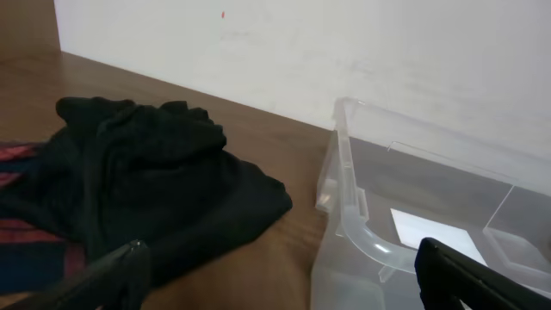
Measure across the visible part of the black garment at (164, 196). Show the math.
True span: about 22.3 cm
Edges: (57, 132), (243, 243)
Span in the image = sqrt((243 - 57)^2 + (243 - 132)^2) = 217 px
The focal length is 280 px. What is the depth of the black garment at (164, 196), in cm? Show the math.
Distance from the camera = focal length * true span / span in the image = 280 * 22.3 / 217 = 28.8 cm
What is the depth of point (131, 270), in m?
0.087
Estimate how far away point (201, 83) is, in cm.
62.0
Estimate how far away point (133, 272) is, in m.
0.088
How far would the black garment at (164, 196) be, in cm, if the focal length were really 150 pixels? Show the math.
Distance from the camera = focal length * true span / span in the image = 150 * 22.3 / 217 = 15.4 cm
